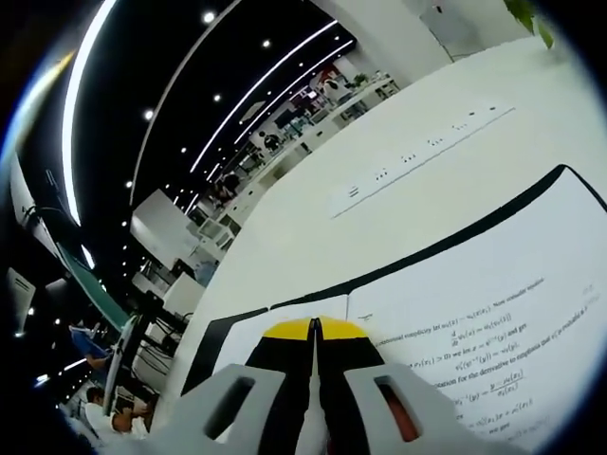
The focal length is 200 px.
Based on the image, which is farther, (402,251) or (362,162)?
(362,162)

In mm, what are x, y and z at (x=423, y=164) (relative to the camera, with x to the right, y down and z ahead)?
(130, -78, 196)

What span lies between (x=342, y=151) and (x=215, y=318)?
19.11 inches

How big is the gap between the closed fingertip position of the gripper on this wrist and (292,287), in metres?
0.094

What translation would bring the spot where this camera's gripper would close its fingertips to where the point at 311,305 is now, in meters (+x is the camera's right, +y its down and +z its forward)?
(-0.003, 0.003, 0.042)

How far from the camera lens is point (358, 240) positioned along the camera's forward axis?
0.641 feet

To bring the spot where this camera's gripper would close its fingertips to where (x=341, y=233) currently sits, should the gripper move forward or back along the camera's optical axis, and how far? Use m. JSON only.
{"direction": "forward", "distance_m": 0.099}

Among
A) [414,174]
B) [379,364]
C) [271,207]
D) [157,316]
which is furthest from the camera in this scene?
[271,207]

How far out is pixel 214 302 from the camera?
0.384 m

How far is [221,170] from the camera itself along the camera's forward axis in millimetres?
5192

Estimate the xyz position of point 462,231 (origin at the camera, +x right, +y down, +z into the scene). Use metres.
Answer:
(0.102, 0.000, 0.107)

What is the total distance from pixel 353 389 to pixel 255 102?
6.443 meters

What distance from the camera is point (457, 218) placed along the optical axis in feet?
0.393

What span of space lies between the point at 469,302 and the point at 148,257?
5.610 meters

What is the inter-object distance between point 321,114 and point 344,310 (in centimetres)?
395.1

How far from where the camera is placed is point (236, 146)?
16.964 feet

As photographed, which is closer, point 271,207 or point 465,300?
point 465,300

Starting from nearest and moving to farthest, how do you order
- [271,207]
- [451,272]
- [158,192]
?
[451,272], [271,207], [158,192]

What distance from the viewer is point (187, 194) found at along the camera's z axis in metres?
4.887

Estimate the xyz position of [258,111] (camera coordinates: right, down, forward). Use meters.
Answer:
(-1.549, -3.574, 5.030)

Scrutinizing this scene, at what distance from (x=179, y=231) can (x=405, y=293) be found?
15.506 ft

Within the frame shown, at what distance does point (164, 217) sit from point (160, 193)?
702 mm

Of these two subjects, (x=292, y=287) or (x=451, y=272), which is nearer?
(x=451, y=272)

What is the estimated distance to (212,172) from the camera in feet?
16.730

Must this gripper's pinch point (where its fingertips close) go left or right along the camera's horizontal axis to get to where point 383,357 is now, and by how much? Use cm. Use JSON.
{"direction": "right", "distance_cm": 3.5}

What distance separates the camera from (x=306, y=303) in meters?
0.174

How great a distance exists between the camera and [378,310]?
0.373 feet
